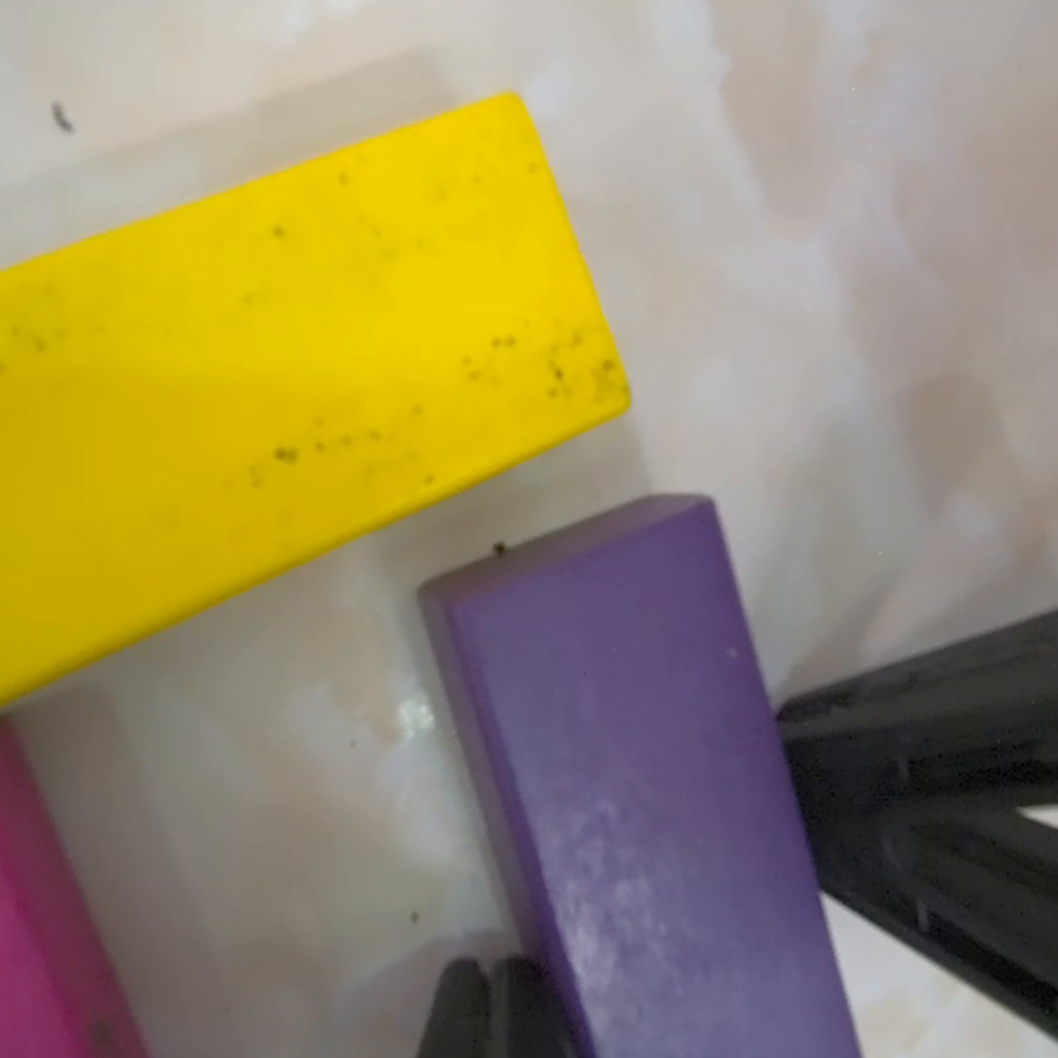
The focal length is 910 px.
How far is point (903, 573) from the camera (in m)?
0.112
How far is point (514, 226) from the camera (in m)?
0.081
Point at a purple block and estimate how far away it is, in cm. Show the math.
Position in the image: (583, 815)
Opposite edges: (511, 893), (798, 811)
Span in pixels = √((798 - 511)² + (893 - 811)²) = 298 px
True span ≈ 2.8 cm
Depth = focal length · true span / span in pixels = 910 · 2.8 / 298 = 8.6 cm
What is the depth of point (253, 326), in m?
0.075
